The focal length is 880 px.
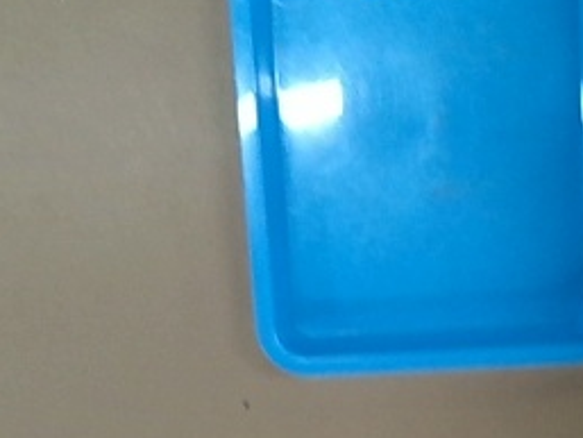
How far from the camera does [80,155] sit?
66.6 centimetres

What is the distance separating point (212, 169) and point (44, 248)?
0.463 feet

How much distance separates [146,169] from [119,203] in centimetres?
3.3

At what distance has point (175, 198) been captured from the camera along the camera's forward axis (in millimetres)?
658

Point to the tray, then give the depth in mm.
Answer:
(429,116), 627 mm

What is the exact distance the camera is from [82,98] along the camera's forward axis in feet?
2.18

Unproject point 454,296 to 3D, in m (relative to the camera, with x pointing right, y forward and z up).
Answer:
(0.119, 0.632, -0.056)

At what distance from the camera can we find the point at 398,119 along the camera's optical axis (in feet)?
2.07

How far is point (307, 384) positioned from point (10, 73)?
314 millimetres

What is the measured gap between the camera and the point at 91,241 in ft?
2.19

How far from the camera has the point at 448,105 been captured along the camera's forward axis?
0.62 metres

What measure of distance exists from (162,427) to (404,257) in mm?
226

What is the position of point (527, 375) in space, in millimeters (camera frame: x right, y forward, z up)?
(174, 627, -115)

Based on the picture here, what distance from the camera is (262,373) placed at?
0.66 m

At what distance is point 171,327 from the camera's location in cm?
66.4
